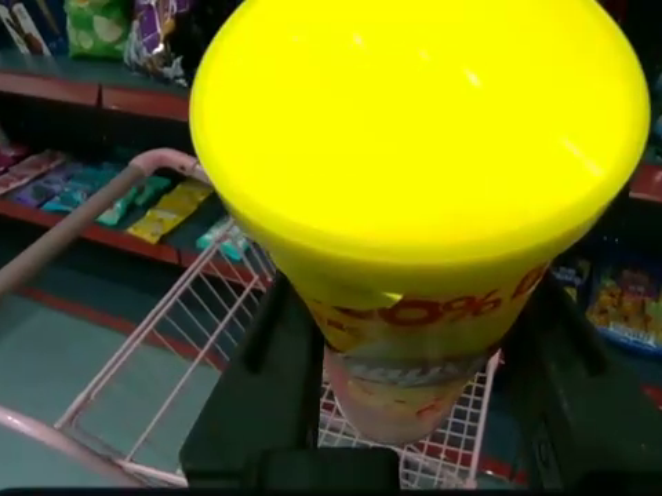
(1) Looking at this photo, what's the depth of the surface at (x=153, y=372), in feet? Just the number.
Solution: 4.8
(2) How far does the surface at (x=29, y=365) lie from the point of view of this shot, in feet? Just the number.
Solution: 5.3
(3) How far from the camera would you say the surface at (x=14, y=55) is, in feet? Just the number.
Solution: 3.4
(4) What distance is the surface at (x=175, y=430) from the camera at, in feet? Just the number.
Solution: 4.2
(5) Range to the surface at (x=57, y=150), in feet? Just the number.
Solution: 4.7
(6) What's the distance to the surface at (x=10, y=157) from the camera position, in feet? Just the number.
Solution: 4.7
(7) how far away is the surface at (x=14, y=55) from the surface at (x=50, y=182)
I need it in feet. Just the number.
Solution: 1.2
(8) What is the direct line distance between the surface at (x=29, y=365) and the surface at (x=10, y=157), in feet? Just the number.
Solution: 2.3
